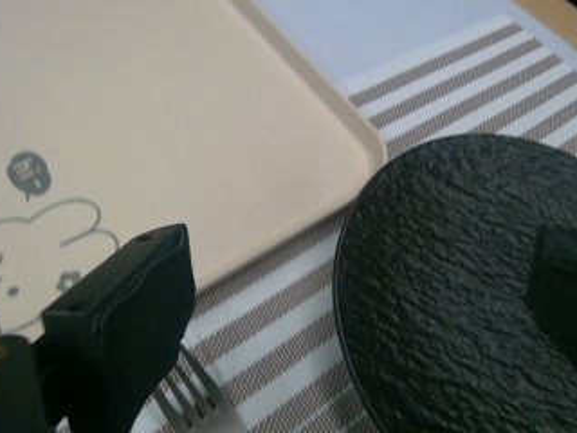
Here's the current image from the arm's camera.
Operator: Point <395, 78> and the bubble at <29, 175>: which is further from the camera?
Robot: point <395, 78>
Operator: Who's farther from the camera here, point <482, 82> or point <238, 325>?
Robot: point <482, 82>
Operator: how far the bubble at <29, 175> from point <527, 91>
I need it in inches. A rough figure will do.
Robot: 14 inches
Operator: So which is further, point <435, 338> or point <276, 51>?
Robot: point <276, 51>
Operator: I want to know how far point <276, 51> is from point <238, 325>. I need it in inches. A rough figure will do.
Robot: 8 inches
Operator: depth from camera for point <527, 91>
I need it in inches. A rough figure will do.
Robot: 11 inches
